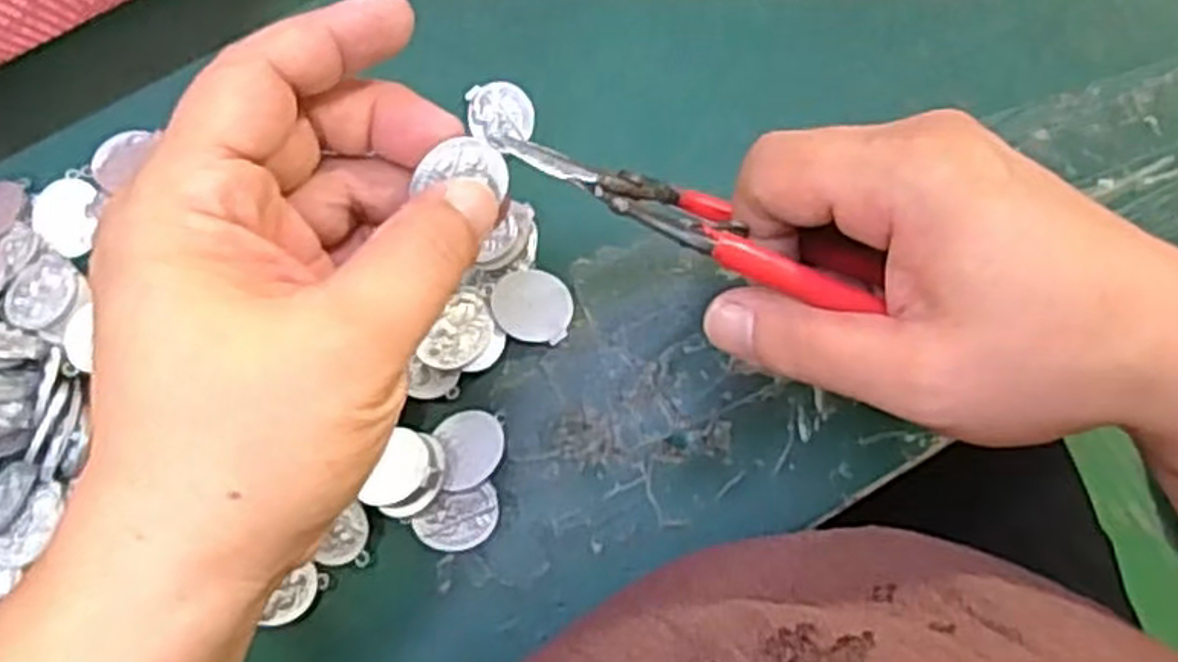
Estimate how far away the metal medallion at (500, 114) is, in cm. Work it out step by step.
Edge pixels: (466, 110), (535, 111)
Actual size ≈ 2.3 cm
Size in the image = √((535 - 466)² + (111 - 110)²) = 69 px
Focal length ≈ 980 px
Depth = focal length · actual size / size in the image = 980 · 2.3 / 69 = 32.7 cm
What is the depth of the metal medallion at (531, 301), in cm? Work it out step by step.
Edge pixels: (489, 306), (574, 306)
Actual size ≈ 2.6 cm
Size in the image = 574 - 489 = 85 px
Depth = focal length · actual size / size in the image = 980 · 2.6 / 85 = 30.0 cm
